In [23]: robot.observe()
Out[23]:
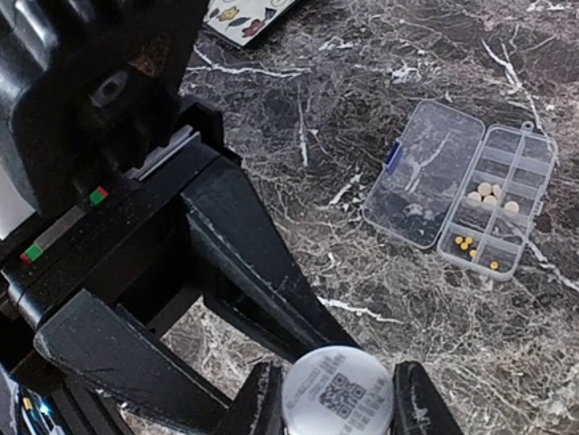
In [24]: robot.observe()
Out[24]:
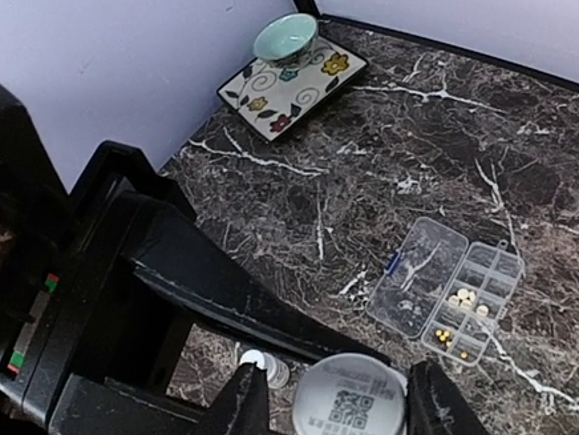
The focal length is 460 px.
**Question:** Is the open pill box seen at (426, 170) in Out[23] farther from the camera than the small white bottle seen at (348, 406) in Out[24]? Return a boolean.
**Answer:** true

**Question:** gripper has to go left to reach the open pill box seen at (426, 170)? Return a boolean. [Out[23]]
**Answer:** false

